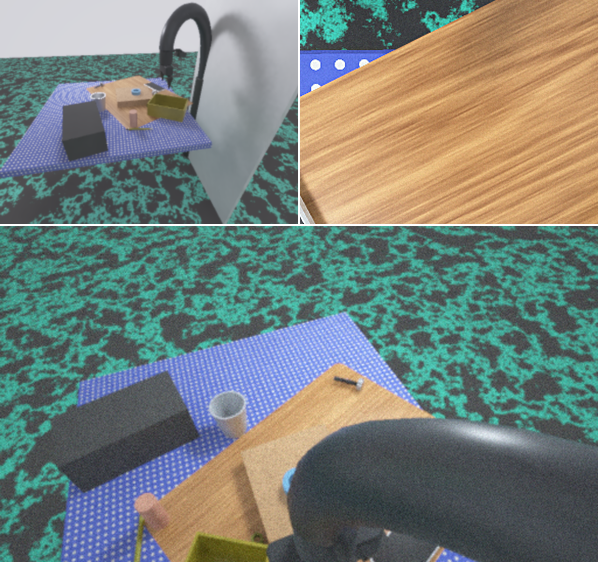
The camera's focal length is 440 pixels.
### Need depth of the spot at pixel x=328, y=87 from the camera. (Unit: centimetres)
23.2 centimeters.

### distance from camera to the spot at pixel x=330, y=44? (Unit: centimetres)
98.9 centimeters.

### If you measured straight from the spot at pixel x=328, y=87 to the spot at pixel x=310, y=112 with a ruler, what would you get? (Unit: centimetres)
1.6 centimeters.

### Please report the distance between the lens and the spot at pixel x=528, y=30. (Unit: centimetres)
22.5 centimeters.

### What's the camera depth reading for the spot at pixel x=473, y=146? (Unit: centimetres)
23.2 centimeters.

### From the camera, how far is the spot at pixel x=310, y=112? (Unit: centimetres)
23.4 centimeters.

